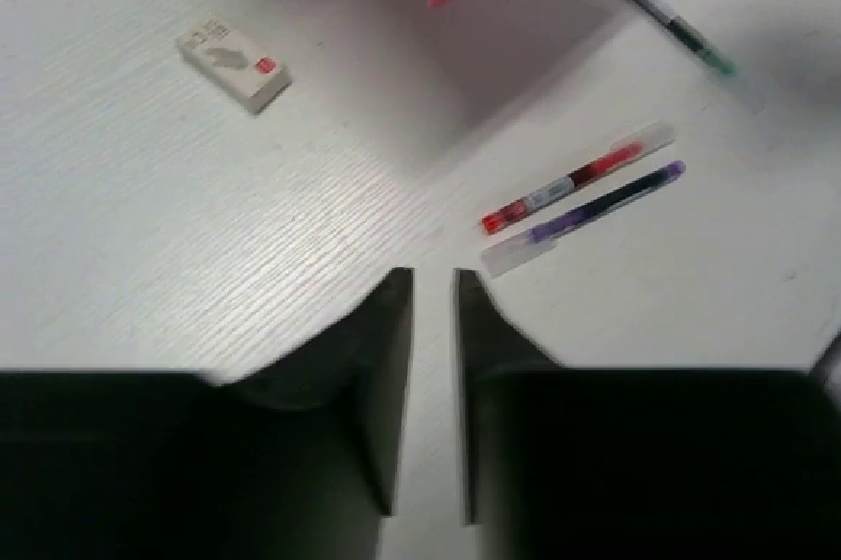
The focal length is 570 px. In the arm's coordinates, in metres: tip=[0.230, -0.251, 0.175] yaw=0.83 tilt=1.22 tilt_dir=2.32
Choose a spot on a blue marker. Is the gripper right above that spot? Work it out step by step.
Blue marker: at (514, 251)
Spot straight below the gripper: (380, 344)
Error right in the image: about 0.073 m
Error up in the image: about 0.053 m
Image right, in the arm's axes = (cos(yaw), sin(yaw)) = (cos(0.83), sin(0.83)) = (0.675, 0.738)
Image up, in the arm's axes = (-sin(yaw), cos(yaw)) = (-0.738, 0.675)
Move = error right * image right + error up * image up = 0.073 * (0.675, 0.738) + 0.053 * (-0.738, 0.675) = (0.010, 0.090) m
Target = tip + move = (0.230, -0.251) + (0.010, 0.090) = (0.240, -0.161) m
Length of the move = sqrt(0.010^2 + 0.090^2) = 0.091 m
Lined up (within 0.02 m)? 0.091 >= 0.02, so no
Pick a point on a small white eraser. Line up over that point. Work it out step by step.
Small white eraser: at (224, 52)
Spot straight below the gripper: (380, 344)
Error right in the image: about -0.094 m
Error up in the image: about 0.154 m
Image right, in the arm's axes = (cos(yaw), sin(yaw)) = (cos(0.83), sin(0.83)) = (0.675, 0.738)
Image up, in the arm's axes = (-sin(yaw), cos(yaw)) = (-0.738, 0.675)
Move = error right * image right + error up * image up = -0.094 * (0.675, 0.738) + 0.154 * (-0.738, 0.675) = (-0.177, 0.035) m
Target = tip + move = (0.230, -0.251) + (-0.177, 0.035) = (0.053, -0.216) m
Length of the move = sqrt((-0.177)^2 + 0.035^2) = 0.180 m
Lined up before the move (within 0.02 m)? 0.180 >= 0.02, so no
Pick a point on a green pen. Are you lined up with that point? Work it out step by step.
Green pen: at (686, 34)
Spot straight below the gripper: (380, 344)
Error right in the image: about 0.198 m
Error up in the image: about 0.211 m
Image right, in the arm's axes = (cos(yaw), sin(yaw)) = (cos(0.83), sin(0.83)) = (0.675, 0.738)
Image up, in the arm's axes = (-sin(yaw), cos(yaw)) = (-0.738, 0.675)
Move = error right * image right + error up * image up = 0.198 * (0.675, 0.738) + 0.211 * (-0.738, 0.675) = (-0.022, 0.289) m
Target = tip + move = (0.230, -0.251) + (-0.022, 0.289) = (0.208, 0.038) m
Length of the move = sqrt((-0.022)^2 + 0.289^2) = 0.290 m
Lined up (within 0.02 m)? 0.290 >= 0.02, so no
